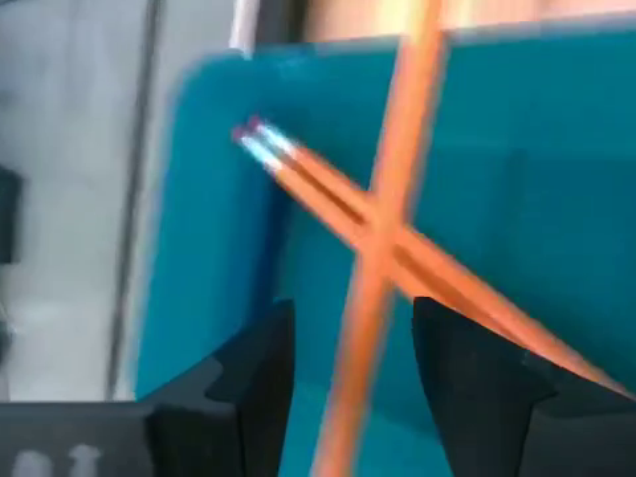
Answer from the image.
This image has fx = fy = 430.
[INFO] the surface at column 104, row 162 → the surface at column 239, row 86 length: 172.6 cm
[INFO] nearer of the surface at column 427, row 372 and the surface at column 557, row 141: The surface at column 427, row 372
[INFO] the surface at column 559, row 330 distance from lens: 13.7 cm
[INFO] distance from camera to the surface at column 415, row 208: 16.5 cm
